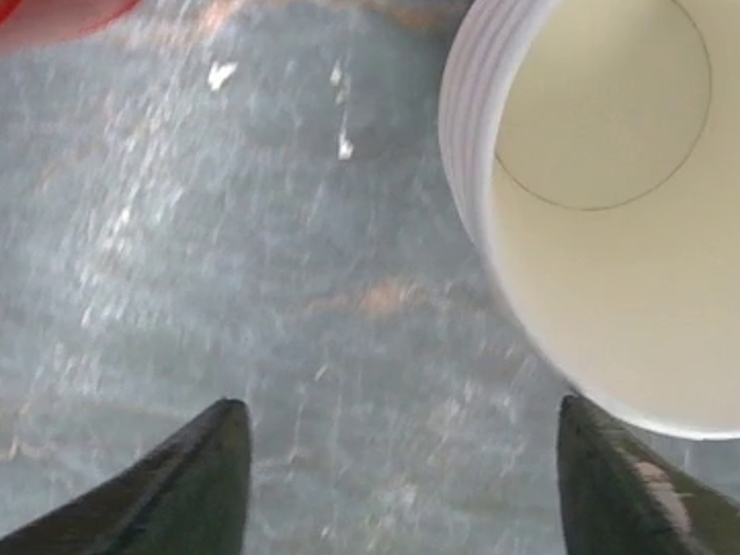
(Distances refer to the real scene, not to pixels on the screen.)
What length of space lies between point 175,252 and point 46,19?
12.7 centimetres

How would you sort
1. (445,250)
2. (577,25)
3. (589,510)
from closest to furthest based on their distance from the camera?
(589,510), (577,25), (445,250)

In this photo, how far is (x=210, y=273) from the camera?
32.4cm

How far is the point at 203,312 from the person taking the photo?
0.328 meters

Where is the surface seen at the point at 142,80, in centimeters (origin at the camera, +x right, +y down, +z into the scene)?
(-7.5, -6.5, 30.1)

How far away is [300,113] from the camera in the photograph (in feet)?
1.004

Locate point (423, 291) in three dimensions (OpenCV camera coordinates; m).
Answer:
(0.020, 0.006, 0.328)

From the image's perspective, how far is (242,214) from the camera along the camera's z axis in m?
0.317

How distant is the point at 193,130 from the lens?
12.09 inches

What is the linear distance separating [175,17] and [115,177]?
0.058 metres

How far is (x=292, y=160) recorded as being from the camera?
1.020 feet

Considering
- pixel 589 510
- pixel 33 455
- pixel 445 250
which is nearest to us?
pixel 589 510

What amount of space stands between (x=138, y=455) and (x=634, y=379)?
0.781 ft

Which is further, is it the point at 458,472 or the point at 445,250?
the point at 458,472

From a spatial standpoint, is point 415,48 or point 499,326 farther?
point 499,326

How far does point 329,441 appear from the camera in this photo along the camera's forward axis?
0.347 meters

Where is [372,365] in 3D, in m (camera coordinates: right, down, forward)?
(0.001, 0.034, 0.337)

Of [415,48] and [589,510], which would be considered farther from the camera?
[415,48]

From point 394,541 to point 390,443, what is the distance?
1.83 inches

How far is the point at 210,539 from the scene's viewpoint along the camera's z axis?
0.392ft

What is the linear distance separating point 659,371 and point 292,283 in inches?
7.18

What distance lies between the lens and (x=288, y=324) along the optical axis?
0.331 metres

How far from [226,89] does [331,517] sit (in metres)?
0.173
